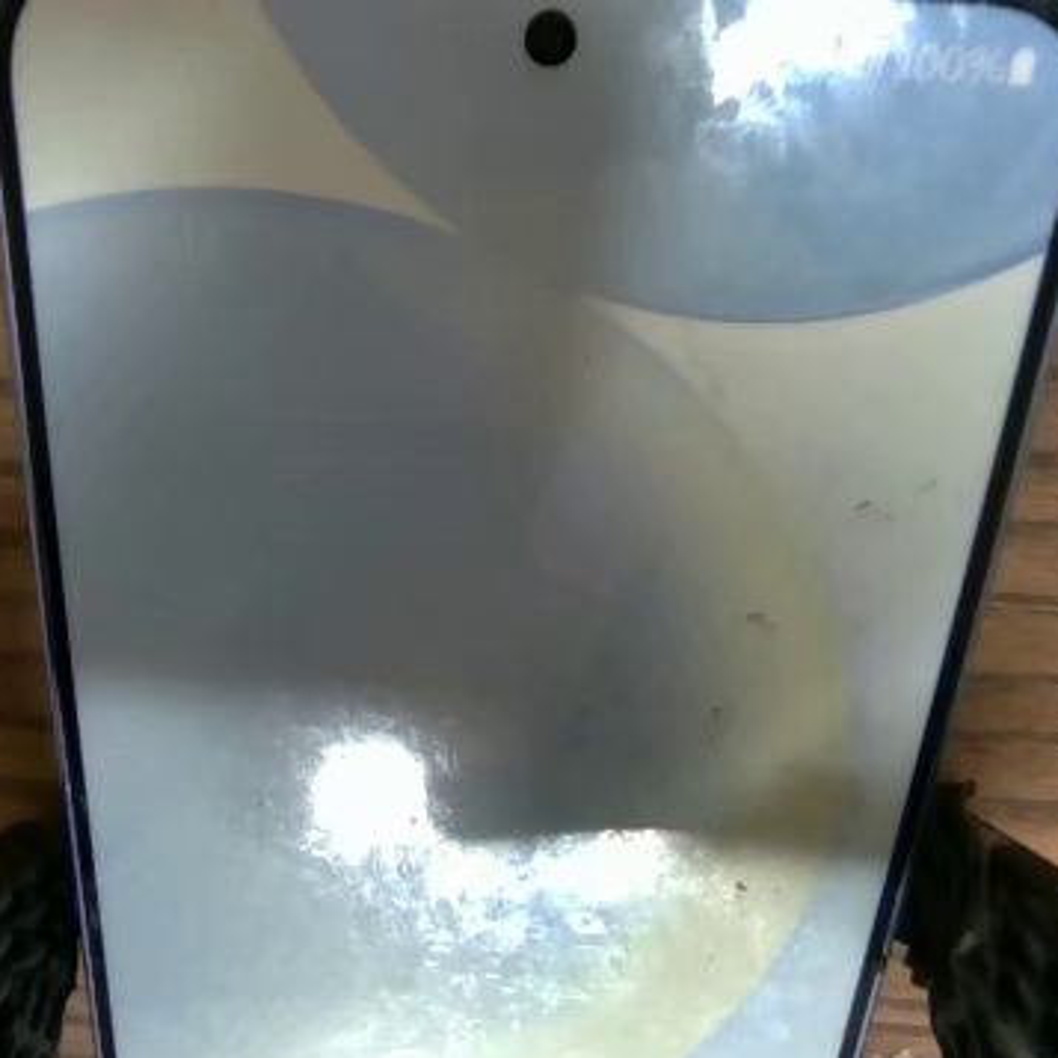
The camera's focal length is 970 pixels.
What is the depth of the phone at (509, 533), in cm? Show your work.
Actual size ≈ 7.5 cm
Endpoints: (40, 533), (997, 533)
Size in the image = 997 - 40 = 957 px
Depth = focal length * actual size / size in the image = 970 * 7.5 / 957 = 7.6 cm
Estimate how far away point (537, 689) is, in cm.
7.9
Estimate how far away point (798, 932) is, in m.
0.088
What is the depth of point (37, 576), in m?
0.079
